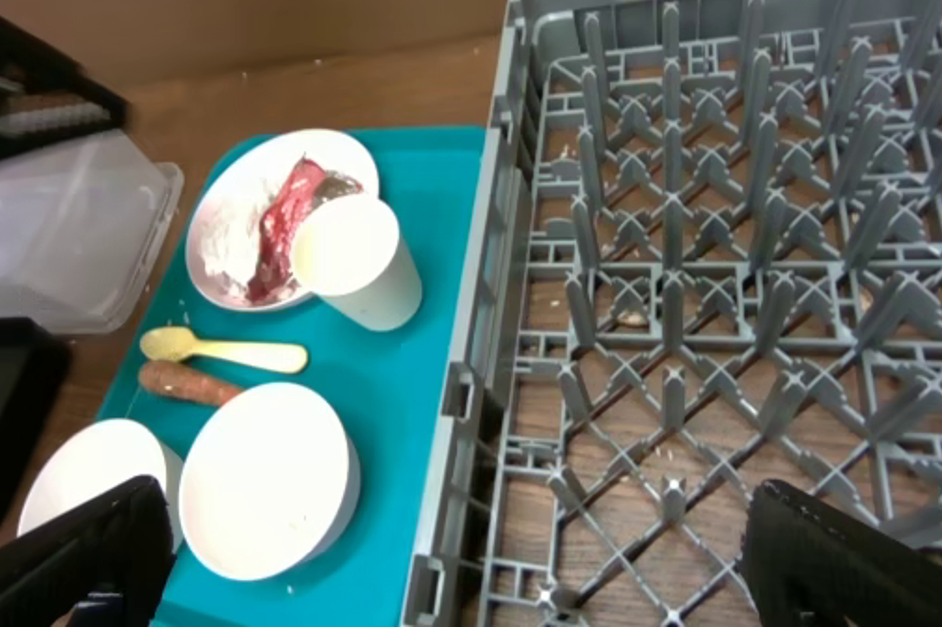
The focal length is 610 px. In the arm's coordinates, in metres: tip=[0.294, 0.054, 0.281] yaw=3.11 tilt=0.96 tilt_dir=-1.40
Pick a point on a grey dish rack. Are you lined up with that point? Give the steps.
Grey dish rack: pixel (761, 236)
Spot straight below the gripper: (596, 590)
Gap right in the image ≈ 0.123 m
Gap up in the image ≈ 0.195 m
Image right, in the arm's axes = (cos(yaw), sin(yaw)) = (cos(3.11), sin(3.11)) = (-1.000, 0.032)
Image up, in the arm's axes = (-sin(yaw), cos(yaw)) = (-0.032, -1.000)
Move = gap right · image right + gap up · image up = 0.123 · (-1.000, 0.032) + 0.195 · (-0.032, -1.000) = (-0.129, -0.191) m
Target = tip + move = (0.294, 0.054) + (-0.129, -0.191) = (0.165, -0.137) m
Distance to move = √((-0.129)² + (-0.191)²) = 0.230 m
Lined up (within 0.02 m)? 0.230 ≥ 0.02, so no
